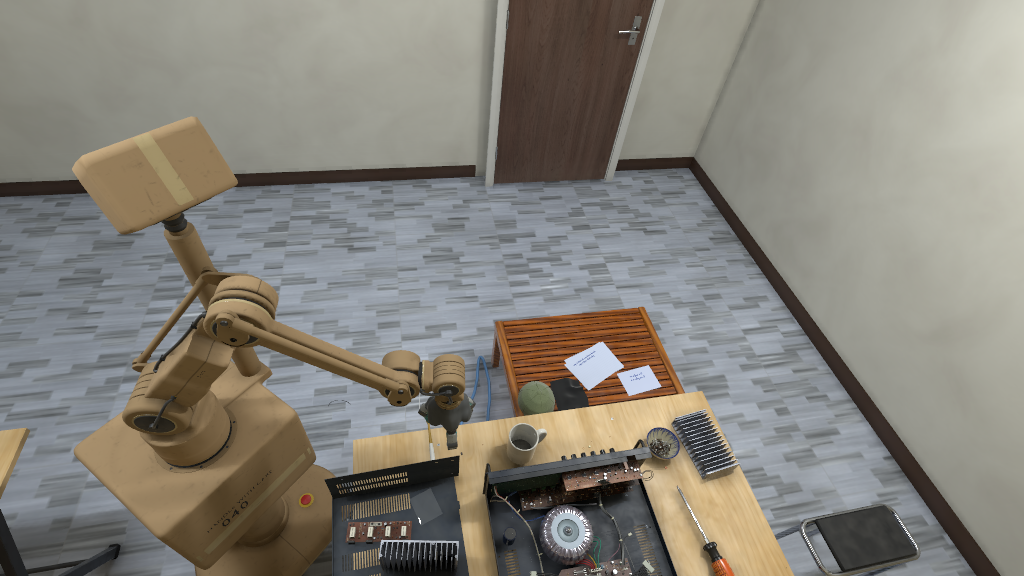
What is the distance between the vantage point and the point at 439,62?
2.839 m

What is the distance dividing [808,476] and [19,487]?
315.9cm

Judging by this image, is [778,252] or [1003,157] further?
[778,252]

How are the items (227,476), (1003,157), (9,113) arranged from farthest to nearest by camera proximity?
(9,113), (1003,157), (227,476)

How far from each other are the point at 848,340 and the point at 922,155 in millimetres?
916

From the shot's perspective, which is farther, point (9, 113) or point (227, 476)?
point (9, 113)

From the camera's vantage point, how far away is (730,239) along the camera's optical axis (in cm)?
327.3

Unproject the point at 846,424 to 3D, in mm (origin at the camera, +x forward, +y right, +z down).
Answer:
(2439, 1594, 651)

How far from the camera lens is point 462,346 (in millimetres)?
2526

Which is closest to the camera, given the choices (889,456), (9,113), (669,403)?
(669,403)

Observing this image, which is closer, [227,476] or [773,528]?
[227,476]

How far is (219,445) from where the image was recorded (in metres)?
1.164

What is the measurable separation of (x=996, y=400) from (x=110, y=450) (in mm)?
2825

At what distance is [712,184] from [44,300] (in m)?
3.855

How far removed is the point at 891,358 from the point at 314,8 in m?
3.188

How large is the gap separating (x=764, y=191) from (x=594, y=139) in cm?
107.3

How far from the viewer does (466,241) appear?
3027mm

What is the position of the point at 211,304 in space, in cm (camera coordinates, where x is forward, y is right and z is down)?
(84.3, -49.5, 2.7)

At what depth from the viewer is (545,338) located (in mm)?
2234

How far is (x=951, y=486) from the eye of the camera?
6.913 feet

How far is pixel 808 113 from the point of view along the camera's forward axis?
8.735ft

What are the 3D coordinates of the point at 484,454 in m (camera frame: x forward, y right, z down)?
(1.422, -0.076, 0.463)

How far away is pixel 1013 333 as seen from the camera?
1844 millimetres
